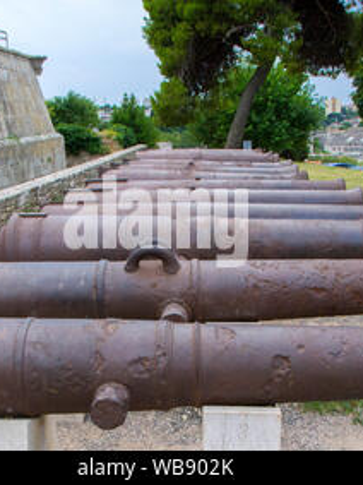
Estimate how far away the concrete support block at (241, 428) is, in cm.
229.9
